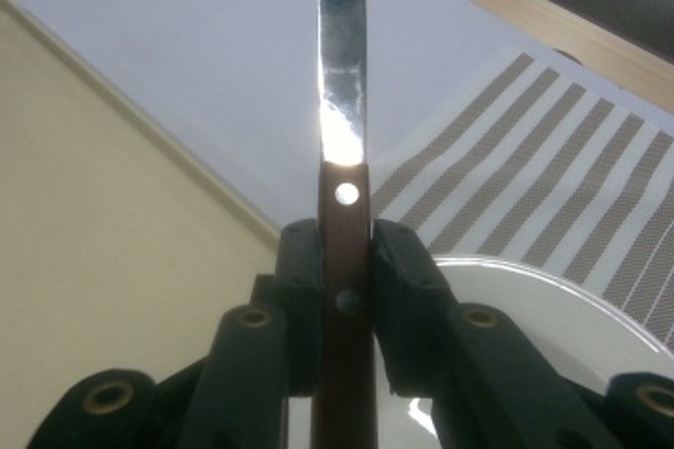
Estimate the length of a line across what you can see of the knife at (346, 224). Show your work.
Real size: about 1.1 cm
Opposite edges: (319, 224), (369, 224)
Size in the image = 369 - 319 = 50 px
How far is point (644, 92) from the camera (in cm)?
32.3
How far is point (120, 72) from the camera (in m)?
0.292
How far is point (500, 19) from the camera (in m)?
0.348
